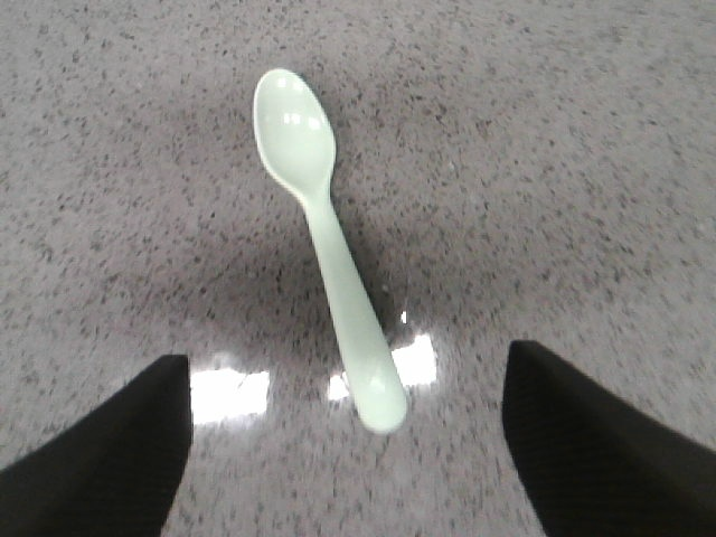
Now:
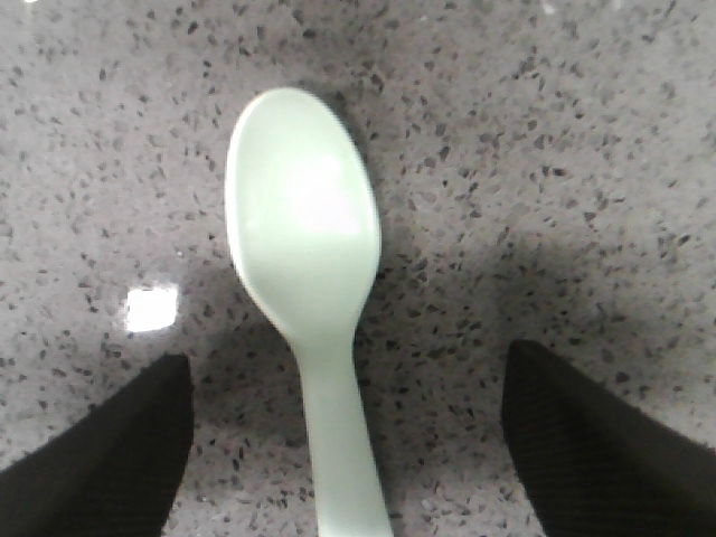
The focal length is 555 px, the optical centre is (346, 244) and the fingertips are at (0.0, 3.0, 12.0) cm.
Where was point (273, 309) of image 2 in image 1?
[279, 173]
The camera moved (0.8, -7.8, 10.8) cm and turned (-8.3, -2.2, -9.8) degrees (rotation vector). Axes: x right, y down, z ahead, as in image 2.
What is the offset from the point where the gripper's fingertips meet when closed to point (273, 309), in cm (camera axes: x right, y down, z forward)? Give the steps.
Match in image 1: (279, 173)
Lens distortion: small
Corrected for the turn = (279, 173) rotated by (8.3, 2.2, 9.8) degrees = (319, 81)
Disparity in y = 81 − 309 = -228 px
Pixels from centre = 81 − 244 = -163 px
Depth = (focal length × move down − pixels from centre × move ahead) / disparity = (555 × (-7.8) − (-163) × 10.8) / (-228) = (-4329 − (-1760.4)) / (-228) = -2568.6 / (-228) = 11.3 cm
Right of the camera = (x − centre x) × depth / focal length = (273 − 346) × 11.3 / 555 = -1.5 cm
Down from the camera = (y − centre y) × depth / focal length = (309 − 244) × 11.3 / 555 = 1.3 cm
From the fingertips = (right, down, depth) − fingertips = (-1.5, 1.3, 11.3) − (0.0, 3.0, 12.0) = (-1.5, -1.7, -0.7) cm
Between the fingers? no
